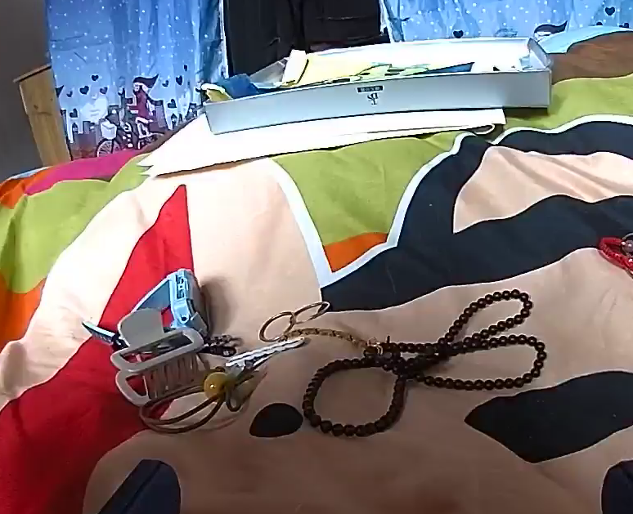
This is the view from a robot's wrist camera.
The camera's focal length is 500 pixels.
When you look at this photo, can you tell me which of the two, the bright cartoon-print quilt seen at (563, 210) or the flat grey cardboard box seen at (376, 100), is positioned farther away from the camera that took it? The flat grey cardboard box is deeper.
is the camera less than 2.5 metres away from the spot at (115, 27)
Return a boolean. true
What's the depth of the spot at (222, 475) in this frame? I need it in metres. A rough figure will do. It's 0.21 metres away.
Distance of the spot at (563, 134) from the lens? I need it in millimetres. Approximately 403 millimetres.
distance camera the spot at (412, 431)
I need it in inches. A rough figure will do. Roughly 9 inches.
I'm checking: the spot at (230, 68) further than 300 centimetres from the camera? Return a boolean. false
